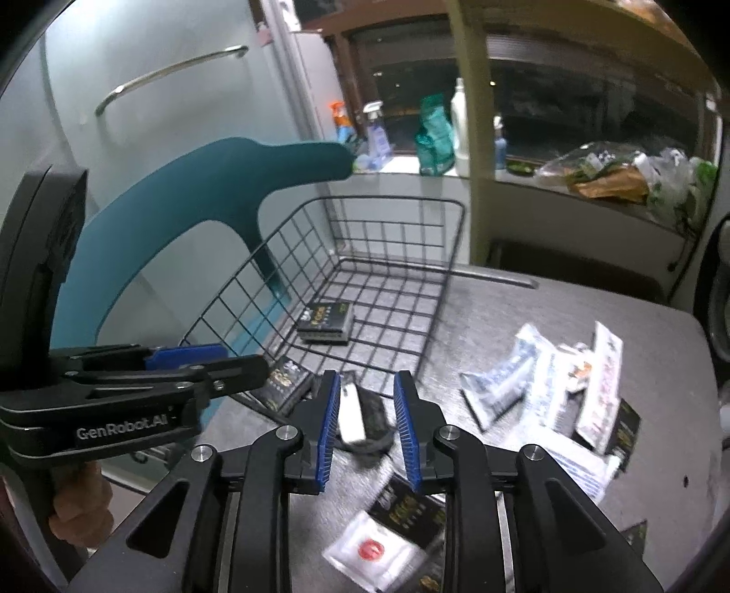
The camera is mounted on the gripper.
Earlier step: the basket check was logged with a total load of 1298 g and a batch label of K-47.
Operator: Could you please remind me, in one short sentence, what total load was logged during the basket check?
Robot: The total load logged was 1298 g.
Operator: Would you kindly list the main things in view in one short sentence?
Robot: In view are a gripper, a black wire basket, small dark boxes, assorted packets on a grey table, a teal chair, and bottles and bags on a windowsill.
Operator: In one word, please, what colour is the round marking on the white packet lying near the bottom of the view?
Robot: Red
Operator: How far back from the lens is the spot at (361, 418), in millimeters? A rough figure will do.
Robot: 207 millimeters
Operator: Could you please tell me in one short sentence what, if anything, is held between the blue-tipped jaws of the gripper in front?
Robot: The blue-tipped jaws are open and don't appear to be holding anything.
